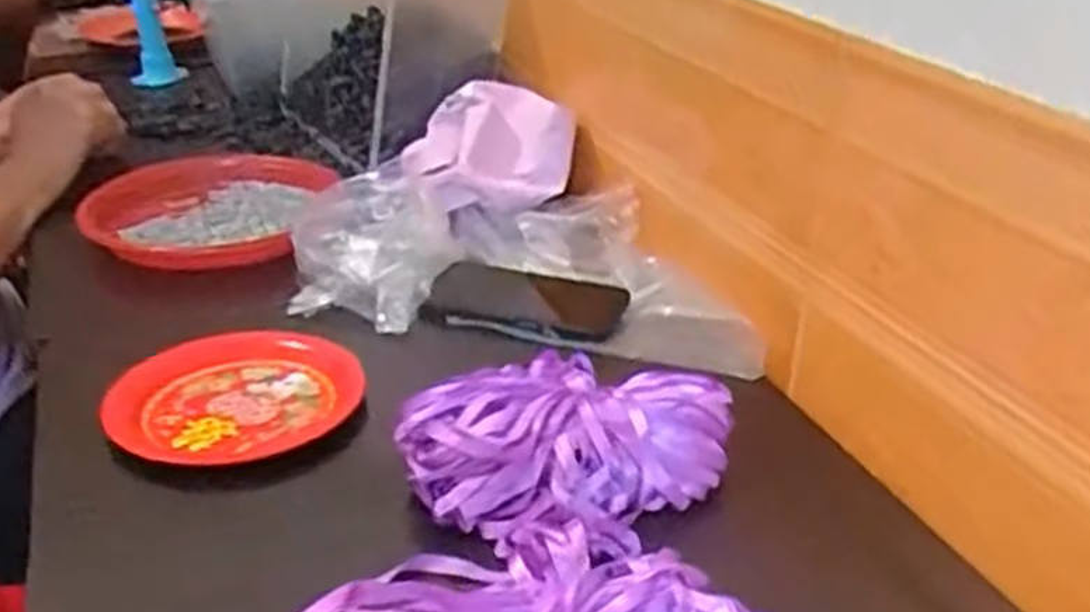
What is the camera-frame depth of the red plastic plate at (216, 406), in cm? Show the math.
Edge pixels: (100, 425), (363, 372)
Physical span across the line of sight ≈ 19.0 cm
Span in the image = √((363 − 100)² + (425 − 372)²) = 268 px
Focal length ≈ 1030 px
Depth = focal length × physical span / span in the image = 1030 × 19.0 / 268 = 73.0 cm
